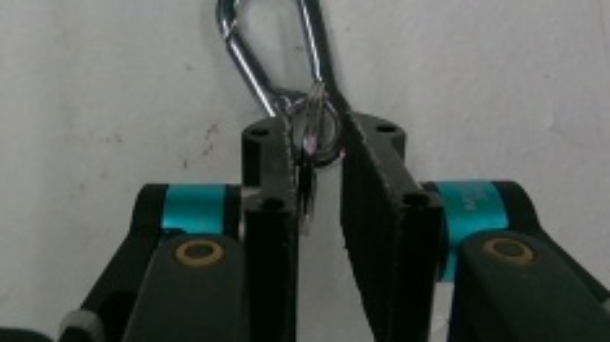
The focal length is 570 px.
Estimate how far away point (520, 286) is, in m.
0.061
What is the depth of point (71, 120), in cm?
13.1
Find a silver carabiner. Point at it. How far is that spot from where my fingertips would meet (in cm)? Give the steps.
Where the fingertips would meet: at (303, 174), depth ≈ 11.2 cm
Silver carabiner: at (284, 102), depth ≈ 11.8 cm
Forward = object depth − fingertip depth = 11.8 − 11.2 = 0.6 cm
Right of the fingertips ≈ -0.4 cm
Down from the fingertips ≈ -1.5 cm
Distance = √(forward² + right² + down²) = √(0.6² + (-0.4)² + (-1.5)²) = 1.7 cm
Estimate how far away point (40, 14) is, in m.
0.135
